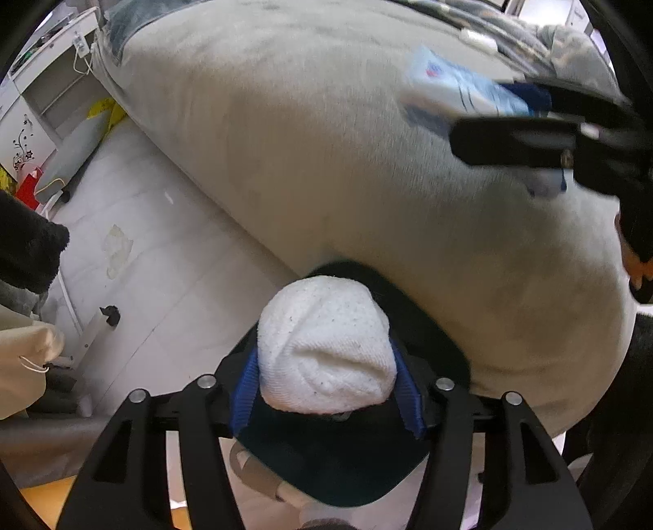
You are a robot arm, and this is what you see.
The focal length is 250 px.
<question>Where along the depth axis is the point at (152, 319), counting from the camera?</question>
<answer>Its depth is about 47.7 cm.</answer>
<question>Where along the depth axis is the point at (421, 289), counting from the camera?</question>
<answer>Its depth is about 20.2 cm.</answer>
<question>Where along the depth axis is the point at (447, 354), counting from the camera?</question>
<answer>Its depth is about 23.0 cm.</answer>
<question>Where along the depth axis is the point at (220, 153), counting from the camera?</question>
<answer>Its depth is about 28.5 cm.</answer>
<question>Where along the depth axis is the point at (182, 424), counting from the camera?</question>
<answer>Its depth is about 5.3 cm.</answer>
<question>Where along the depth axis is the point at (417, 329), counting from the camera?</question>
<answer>Its depth is about 24.1 cm.</answer>
